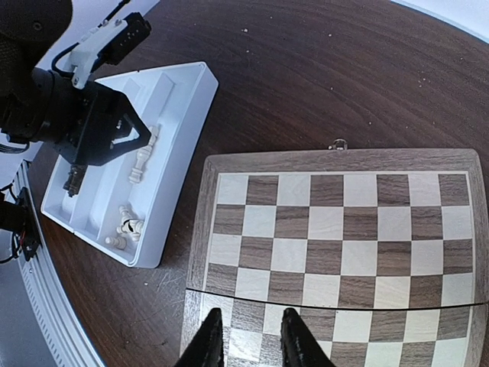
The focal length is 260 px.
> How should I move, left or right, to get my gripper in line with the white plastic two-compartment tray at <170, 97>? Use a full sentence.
In this image, the white plastic two-compartment tray at <170, 97> sits on the gripper's left.
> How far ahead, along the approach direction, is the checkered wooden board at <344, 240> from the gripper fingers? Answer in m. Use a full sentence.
The axial distance from the jaws to the checkered wooden board at <344, 240> is 0.107 meters.
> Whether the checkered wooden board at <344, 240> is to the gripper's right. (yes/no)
yes
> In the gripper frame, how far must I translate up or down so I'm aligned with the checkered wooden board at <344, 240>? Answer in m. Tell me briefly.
It's 0.042 meters down.
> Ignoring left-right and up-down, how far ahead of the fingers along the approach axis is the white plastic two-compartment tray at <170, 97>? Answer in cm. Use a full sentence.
The approach-axis offset between the TCP and the white plastic two-compartment tray at <170, 97> is 32.5 centimeters.
